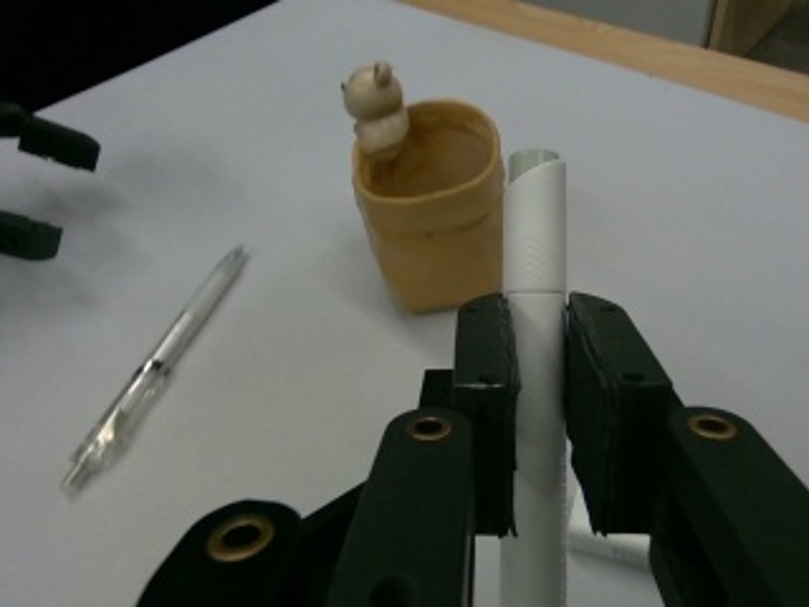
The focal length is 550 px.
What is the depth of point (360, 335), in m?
0.276
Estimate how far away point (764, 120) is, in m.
0.359
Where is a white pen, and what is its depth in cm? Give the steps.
Pixel: (107, 441)
Opposite edges: (67, 493), (245, 256)
Span in pixels = sqrt((245 - 67)^2 + (493 - 256)^2) = 296 px
Physical span: about 14.1 cm
Depth = focal length * physical span / span in pixels = 550 * 14.1 / 296 = 26.2 cm
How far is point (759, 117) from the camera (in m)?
0.361
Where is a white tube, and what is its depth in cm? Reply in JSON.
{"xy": [534, 201], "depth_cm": 9.3}
